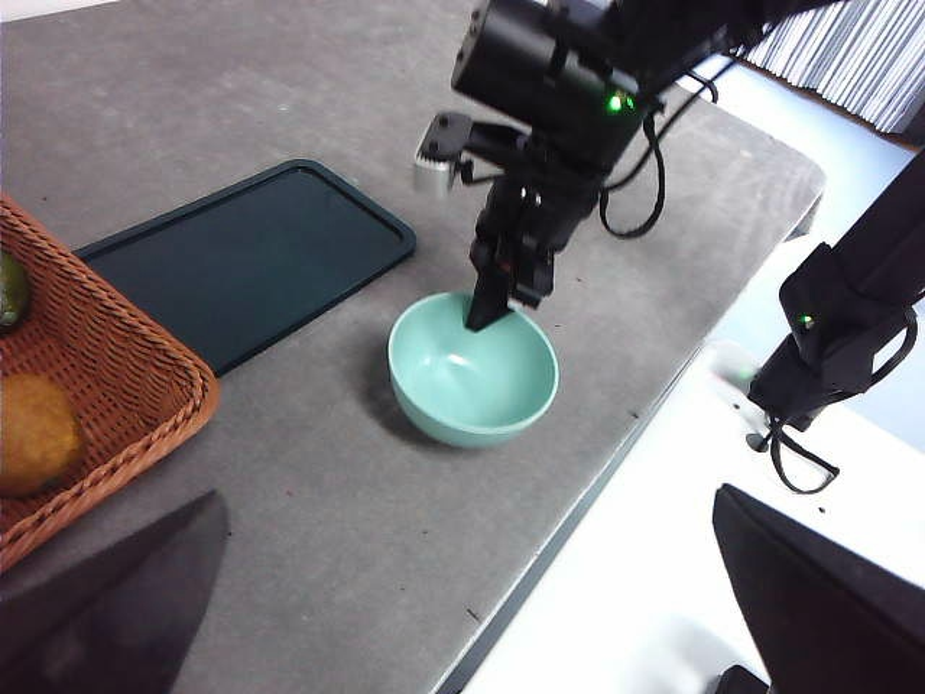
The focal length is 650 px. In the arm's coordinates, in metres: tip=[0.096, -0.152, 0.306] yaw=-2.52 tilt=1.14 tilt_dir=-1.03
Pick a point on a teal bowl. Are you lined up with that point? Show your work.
Teal bowl: at (473, 366)
Where the gripper would land if lowered vertically: below the picture
Gap right in the picture ~ 0.046 m
Gap up in the picture ~ 0.277 m
Picture right, in the arm's axes = (cos(yaw), sin(yaw)) = (cos(-2.52), sin(-2.52)) = (-0.813, -0.582)
Picture up, in the arm's axes = (-sin(yaw), cos(yaw)) = (0.582, -0.813)
Move = gap right * picture right + gap up * picture up = 0.046 * (-0.813, -0.582) + 0.277 * (0.582, -0.813) = (0.124, -0.252) m
Goal = tip + move = (0.096, -0.152) + (0.124, -0.252) = (0.220, -0.404) m
Length of the move = sqrt(0.124**2 + (-0.252)**2) = 0.281 m
Lined up (within 0.02 m)? 0.281 >= 0.02, so no
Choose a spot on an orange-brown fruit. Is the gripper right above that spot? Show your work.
Orange-brown fruit: at (32, 431)
Where the gripper would land if lowered vertically: below the picture
Gap right in the picture ~ -0.206 m
Gap up in the picture ~ 0.157 m
Picture right, in the arm's axes = (cos(yaw), sin(yaw)) = (cos(-2.52), sin(-2.52)) = (-0.813, -0.582)
Picture up, in the arm's axes = (-sin(yaw), cos(yaw)) = (0.582, -0.813)
Move = gap right * picture right + gap up * picture up = -0.206 * (-0.813, -0.582) + 0.157 * (0.582, -0.813) = (0.259, -0.008) m
Goal = tip + move = (0.096, -0.152) + (0.259, -0.008) = (0.355, -0.160) m
Length of the move = sqrt(0.259**2 + (-0.008)**2) = 0.259 m
Lined up (within 0.02 m)? 0.259 >= 0.02, so no
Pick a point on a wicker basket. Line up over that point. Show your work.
Wicker basket: at (101, 369)
Where the gripper would land if lowered vertically: below the picture
Gap right in the picture ~ -0.204 m
Gap up in the picture ~ 0.231 m
Picture right, in the arm's axes = (cos(yaw), sin(yaw)) = (cos(-2.52), sin(-2.52)) = (-0.813, -0.582)
Picture up, in the arm's axes = (-sin(yaw), cos(yaw)) = (0.582, -0.813)
Move = gap right * picture right + gap up * picture up = -0.204 * (-0.813, -0.582) + 0.231 * (0.582, -0.813) = (0.300, -0.069) m
Goal = tip + move = (0.096, -0.152) + (0.300, -0.069) = (0.396, -0.221) m
Length of the move = sqrt(0.300**2 + (-0.069)**2) = 0.308 m
Lined up before the move (within 0.02 m)? 0.308 >= 0.02, so no
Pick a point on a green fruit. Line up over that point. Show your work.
Green fruit: at (7, 289)
Where the gripper would land if lowered vertically: below the picture
Gap right in the picture ~ -0.265 m
Gap up in the picture ~ 0.259 m
Picture right, in the arm's axes = (cos(yaw), sin(yaw)) = (cos(-2.52), sin(-2.52)) = (-0.813, -0.582)
Picture up, in the arm's axes = (-sin(yaw), cos(yaw)) = (0.582, -0.813)
Move = gap right * picture right + gap up * picture up = -0.265 * (-0.813, -0.582) + 0.259 * (0.582, -0.813) = (0.366, -0.056) m
Goal = tip + move = (0.096, -0.152) + (0.366, -0.056) = (0.462, -0.208) m
Length of the move = sqrt(0.366**2 + (-0.056)**2) = 0.370 m
Lined up before the move (within 0.02 m)? 0.370 >= 0.02, so no
